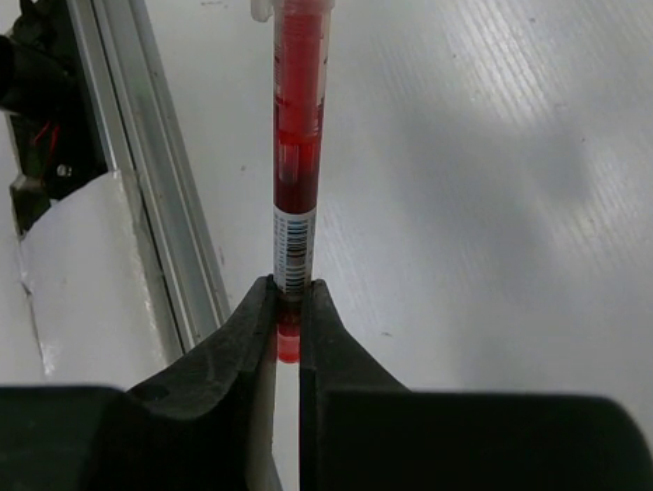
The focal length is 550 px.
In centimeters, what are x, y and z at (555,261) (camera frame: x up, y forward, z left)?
(-0.9, 30.9, -12.8)

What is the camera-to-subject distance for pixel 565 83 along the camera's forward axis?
1.019 feet

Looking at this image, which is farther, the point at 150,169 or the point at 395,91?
the point at 150,169

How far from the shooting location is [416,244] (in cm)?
34.5

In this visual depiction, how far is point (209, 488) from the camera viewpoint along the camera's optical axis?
5.7 centimetres

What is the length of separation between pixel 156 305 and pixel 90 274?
7.5 cm

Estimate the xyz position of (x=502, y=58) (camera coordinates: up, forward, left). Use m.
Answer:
(0.112, 0.327, -0.106)

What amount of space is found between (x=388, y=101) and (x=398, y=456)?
34.4cm

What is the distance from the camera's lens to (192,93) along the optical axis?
17.04 inches

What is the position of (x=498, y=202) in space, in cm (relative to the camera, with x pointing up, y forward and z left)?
(2.5, 32.4, -10.1)

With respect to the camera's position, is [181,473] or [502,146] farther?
[502,146]

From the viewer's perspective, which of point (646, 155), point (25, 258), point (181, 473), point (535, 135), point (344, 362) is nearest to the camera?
point (181, 473)

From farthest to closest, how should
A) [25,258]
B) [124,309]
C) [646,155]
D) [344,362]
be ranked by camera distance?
1. [25,258]
2. [124,309]
3. [646,155]
4. [344,362]

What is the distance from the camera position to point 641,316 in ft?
0.950

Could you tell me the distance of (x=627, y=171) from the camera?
295mm

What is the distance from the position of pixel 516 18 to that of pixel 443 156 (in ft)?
0.301

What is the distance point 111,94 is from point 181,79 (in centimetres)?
8.1

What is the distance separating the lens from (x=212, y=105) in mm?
423

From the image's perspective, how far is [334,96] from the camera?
0.376m

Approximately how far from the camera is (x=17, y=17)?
21.00 inches

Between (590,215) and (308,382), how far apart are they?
0.876ft

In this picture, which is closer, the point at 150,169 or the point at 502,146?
the point at 502,146
